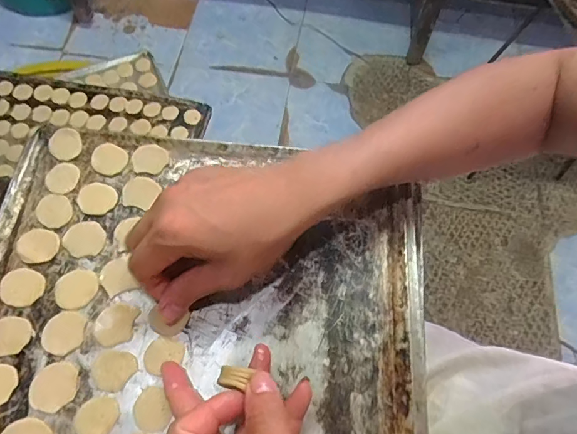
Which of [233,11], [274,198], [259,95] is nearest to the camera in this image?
[274,198]

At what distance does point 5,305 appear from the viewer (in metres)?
0.334

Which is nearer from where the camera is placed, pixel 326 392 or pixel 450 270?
pixel 326 392

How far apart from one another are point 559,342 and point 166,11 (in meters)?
1.774

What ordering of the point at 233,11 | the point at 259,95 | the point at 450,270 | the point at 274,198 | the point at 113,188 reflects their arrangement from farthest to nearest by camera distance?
the point at 233,11 > the point at 259,95 > the point at 450,270 > the point at 113,188 > the point at 274,198

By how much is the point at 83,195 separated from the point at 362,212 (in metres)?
0.240

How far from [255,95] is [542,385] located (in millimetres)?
1252

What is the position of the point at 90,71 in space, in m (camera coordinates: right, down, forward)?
(-0.357, -0.262, 0.791)

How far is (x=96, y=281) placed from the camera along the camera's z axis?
1.128ft

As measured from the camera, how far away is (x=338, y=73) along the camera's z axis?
1568 mm

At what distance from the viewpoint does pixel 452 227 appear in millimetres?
1282

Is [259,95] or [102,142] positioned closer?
[102,142]

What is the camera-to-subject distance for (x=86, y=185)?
0.378 m

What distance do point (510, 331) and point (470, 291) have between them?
0.451 feet

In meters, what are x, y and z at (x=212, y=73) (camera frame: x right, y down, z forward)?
(-0.264, -0.495, 1.512)

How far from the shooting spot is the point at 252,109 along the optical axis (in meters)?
1.469

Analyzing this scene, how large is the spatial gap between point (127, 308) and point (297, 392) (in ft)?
0.477

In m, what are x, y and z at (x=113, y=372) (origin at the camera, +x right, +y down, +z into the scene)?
(-0.127, 0.112, 0.319)

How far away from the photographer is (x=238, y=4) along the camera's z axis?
1.707 metres

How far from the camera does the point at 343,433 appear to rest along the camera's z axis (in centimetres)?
31.0

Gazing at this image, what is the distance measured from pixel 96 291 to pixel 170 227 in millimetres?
115

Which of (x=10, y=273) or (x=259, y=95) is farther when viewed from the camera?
(x=259, y=95)

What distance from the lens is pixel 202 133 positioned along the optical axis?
0.719 meters
